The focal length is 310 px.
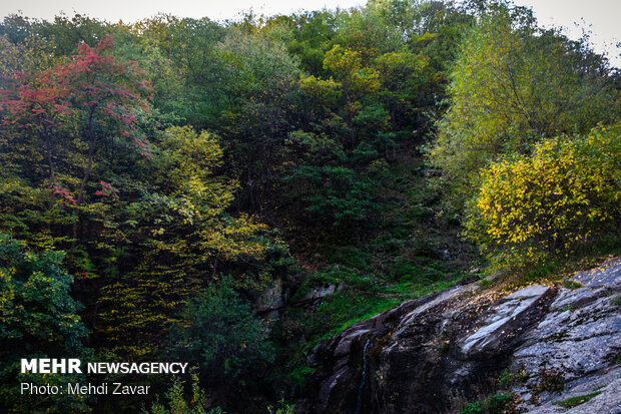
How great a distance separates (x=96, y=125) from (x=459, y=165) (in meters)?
13.7

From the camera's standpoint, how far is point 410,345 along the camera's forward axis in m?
7.32

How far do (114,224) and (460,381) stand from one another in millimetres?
10821

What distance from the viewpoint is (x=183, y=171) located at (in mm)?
13062

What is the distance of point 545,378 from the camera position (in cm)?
453

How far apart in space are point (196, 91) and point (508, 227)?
1734 centimetres

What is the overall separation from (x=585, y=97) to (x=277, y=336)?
13137mm

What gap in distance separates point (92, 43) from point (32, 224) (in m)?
11.6

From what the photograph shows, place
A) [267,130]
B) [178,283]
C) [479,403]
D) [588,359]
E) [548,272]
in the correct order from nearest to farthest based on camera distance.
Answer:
[588,359] < [479,403] < [548,272] < [178,283] < [267,130]

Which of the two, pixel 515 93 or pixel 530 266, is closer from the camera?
pixel 530 266

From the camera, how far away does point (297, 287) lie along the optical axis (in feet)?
43.9

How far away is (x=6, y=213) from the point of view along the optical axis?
973 cm

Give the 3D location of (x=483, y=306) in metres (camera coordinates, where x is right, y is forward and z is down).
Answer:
(3.62, 6.54, 2.08)

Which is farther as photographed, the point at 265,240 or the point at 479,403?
the point at 265,240

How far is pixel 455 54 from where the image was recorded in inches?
819

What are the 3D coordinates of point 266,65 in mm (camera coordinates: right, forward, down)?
(-2485, 17812, -8056)

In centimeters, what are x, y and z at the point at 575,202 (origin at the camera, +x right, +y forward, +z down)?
(532, 627, -8)

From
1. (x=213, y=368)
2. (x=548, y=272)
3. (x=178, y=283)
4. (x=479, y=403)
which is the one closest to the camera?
(x=479, y=403)

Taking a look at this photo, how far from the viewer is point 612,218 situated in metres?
6.02

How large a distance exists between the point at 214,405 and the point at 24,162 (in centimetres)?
1107

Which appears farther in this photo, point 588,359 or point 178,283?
point 178,283

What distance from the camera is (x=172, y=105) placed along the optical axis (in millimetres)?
15938

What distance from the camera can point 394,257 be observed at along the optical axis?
48.9 ft
